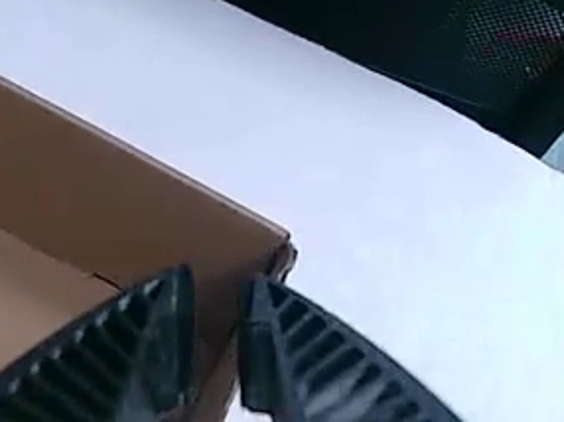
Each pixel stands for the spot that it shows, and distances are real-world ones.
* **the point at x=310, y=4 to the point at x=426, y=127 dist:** 18.2 cm
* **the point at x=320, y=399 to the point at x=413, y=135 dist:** 34.7 cm
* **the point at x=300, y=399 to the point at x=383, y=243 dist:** 26.7 cm
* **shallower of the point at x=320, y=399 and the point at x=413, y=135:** the point at x=320, y=399
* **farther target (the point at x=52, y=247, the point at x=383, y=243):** the point at x=383, y=243
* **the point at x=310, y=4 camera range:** 59.9 cm
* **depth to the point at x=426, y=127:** 45.5 cm
